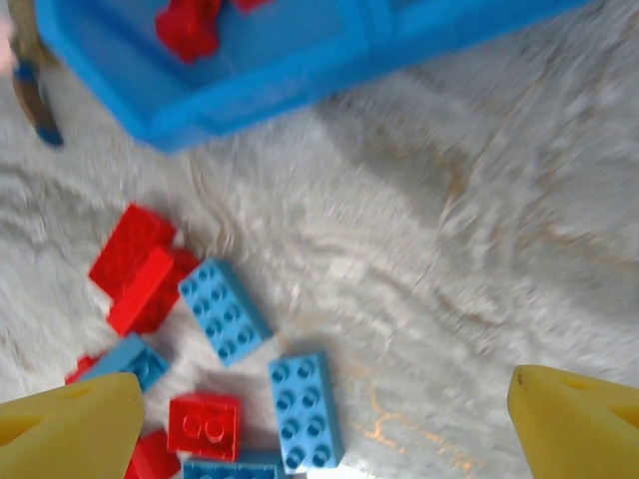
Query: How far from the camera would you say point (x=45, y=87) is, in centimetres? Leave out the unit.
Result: 34.2
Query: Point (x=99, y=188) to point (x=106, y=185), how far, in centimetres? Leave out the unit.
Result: 0.7
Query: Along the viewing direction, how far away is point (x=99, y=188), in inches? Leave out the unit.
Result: 12.3
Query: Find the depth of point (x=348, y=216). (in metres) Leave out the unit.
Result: 0.250
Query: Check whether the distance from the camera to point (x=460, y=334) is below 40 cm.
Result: Yes.
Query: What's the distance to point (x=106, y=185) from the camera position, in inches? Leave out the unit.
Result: 12.2
